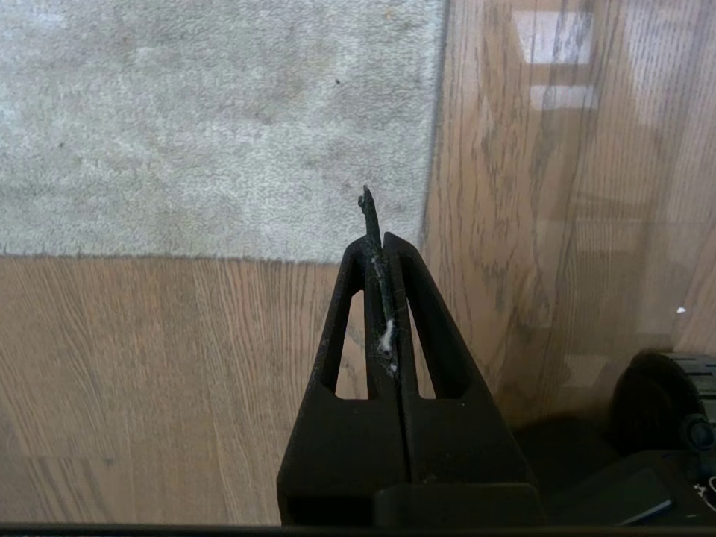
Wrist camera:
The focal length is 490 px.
[INFO] distance from camera to the surface at (54, 385): 563 millimeters
[INFO] nearer to lens (the wheel at (688, 396) / the surface at (549, 416)): the wheel at (688, 396)
[INFO] dist the wheel at (688, 396) to the surface at (54, 385): 681 millimeters
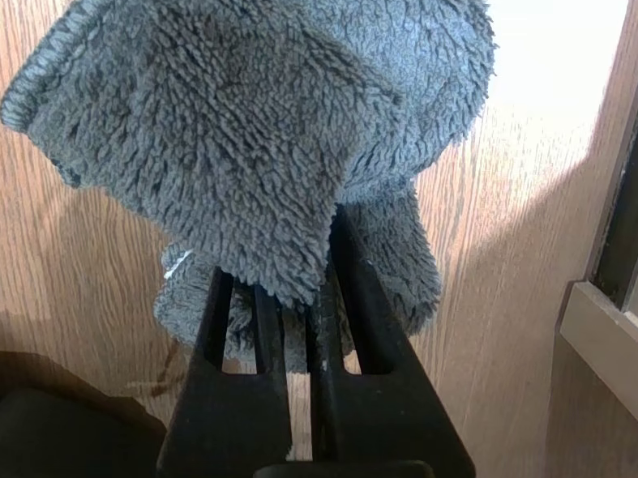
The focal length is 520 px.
[INFO] distance from camera to the surface at (550, 278): 541 millimeters
[INFO] dist the surface at (36, 377) to the surface at (36, 288): 112 millimeters
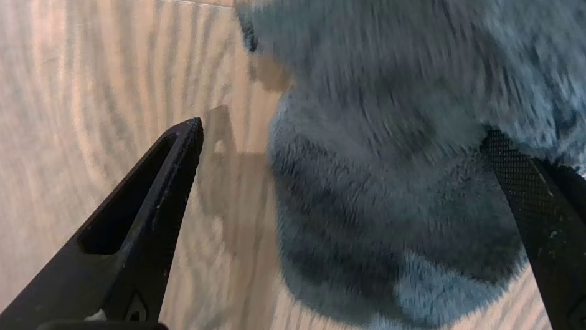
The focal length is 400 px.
[INFO] distance from camera to the surface at (141, 30): 144 millimeters
[INFO] dist the surface at (353, 160) to the surface at (347, 151): 4 millimeters
